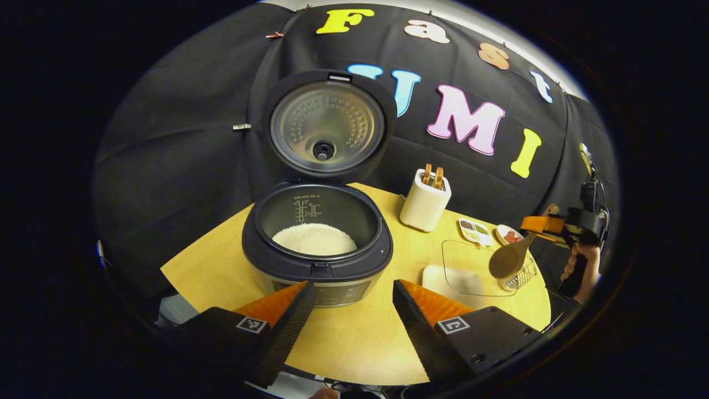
1. Tell me the distance from the camera to the point at (310, 162). Tell me briefly.
34.2 centimetres or so.
2. For my depth test, please say which of the point at (370, 121) and the point at (448, 321) is the farther object. Tell me briefly.
The point at (370, 121) is further.
3. Camera-to-point at (327, 186) range? Tell me briefly.
Around 36.2 centimetres.
4. Is the point at (302, 125) less than 15 centimetres from the camera? (Y/N)
N
